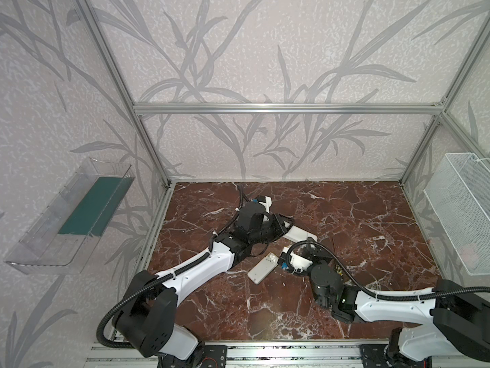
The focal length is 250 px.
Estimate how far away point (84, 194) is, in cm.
74.8
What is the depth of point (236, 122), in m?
1.046
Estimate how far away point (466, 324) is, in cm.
43.4
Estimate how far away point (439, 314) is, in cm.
44.5
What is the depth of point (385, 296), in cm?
55.2
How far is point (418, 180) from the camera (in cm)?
119.2
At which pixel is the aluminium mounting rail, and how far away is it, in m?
(99, 361), 0.767 m
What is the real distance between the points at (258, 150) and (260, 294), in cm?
63.5
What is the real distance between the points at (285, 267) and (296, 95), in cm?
65.5
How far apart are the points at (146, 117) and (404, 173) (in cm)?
121.5
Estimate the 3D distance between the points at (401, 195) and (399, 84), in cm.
50.4
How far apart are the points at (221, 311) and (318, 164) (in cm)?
78.2
